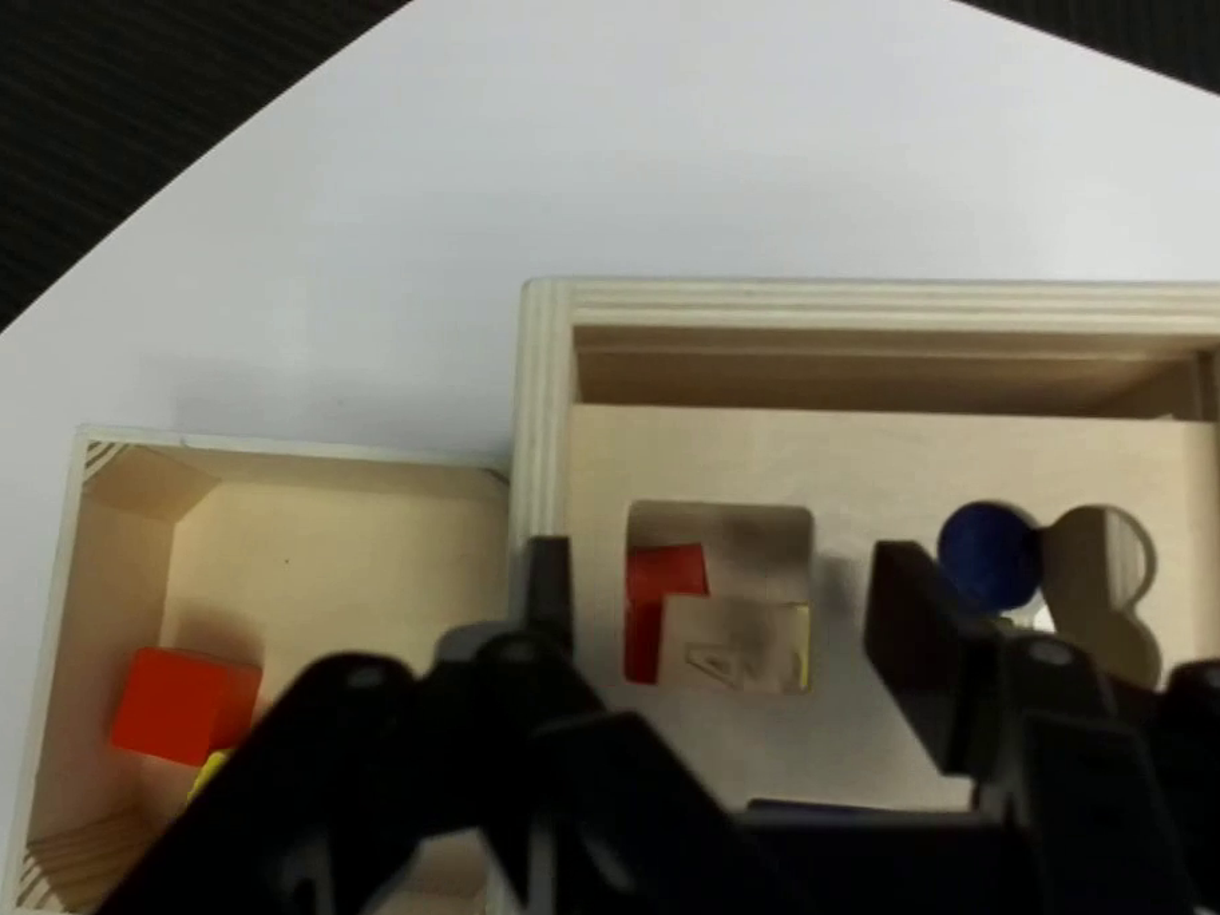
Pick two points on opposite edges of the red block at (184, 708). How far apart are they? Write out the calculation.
Actual size ≈ 3.2 cm
Edges: (172, 761), (198, 653)
Apparent size = √((198 - 172)² + (761 - 653)²) = 111 px
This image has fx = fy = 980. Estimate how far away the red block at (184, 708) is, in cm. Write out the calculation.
Distance = focal length × actual size / apparent size = 980 × 3.2 / 111 = 28.3 cm
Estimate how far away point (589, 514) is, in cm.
19.0
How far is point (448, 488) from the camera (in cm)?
30.6
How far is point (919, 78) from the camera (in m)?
0.35
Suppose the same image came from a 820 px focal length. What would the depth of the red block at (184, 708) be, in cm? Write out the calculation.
Distance = focal length × actual size / apparent size = 820 × 3.2 / 111 = 23.6 cm
